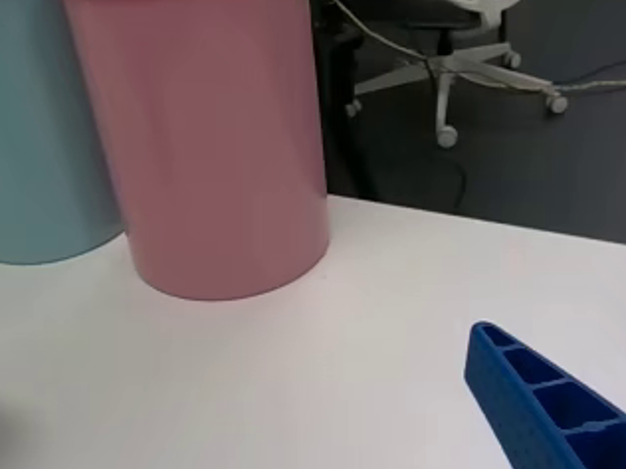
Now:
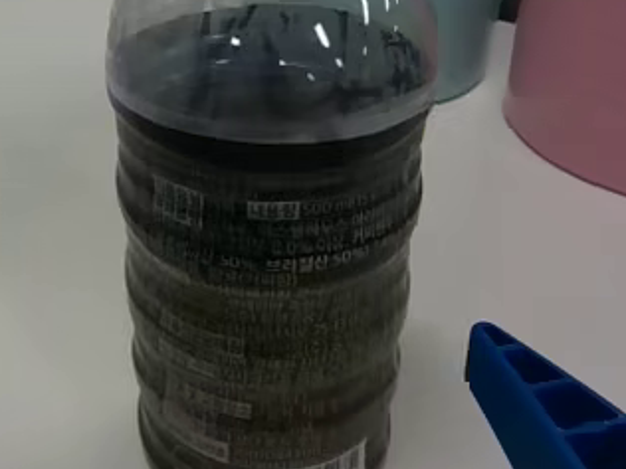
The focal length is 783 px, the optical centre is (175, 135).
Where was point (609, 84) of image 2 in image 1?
[146, 235]
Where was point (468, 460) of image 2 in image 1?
out of view
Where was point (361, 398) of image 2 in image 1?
out of view
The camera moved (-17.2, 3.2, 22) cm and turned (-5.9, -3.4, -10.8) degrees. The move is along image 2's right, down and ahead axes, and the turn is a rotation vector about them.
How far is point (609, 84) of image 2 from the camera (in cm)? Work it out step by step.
In image 1: (146, 235)
Lens distortion: small
Corrected for the turn = (146, 235) rotated by (5.9, 3.4, 10.8) degrees = (182, 151)
Parallax in x = 182 - 609 = -427 px
Pixels from centre = 182 - 175 = 7 px
Depth = (focal length * move right - pixels from centre * move ahead) / parallax = (783 * (-17.2) - 7 * 22) / (-427) = (-13467.6 - 154) / (-427) = -13621.6 / (-427) = 31.9 cm
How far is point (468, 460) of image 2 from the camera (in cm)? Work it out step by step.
In image 1: out of view, so can't triangulate
Depth: about 21.6 cm
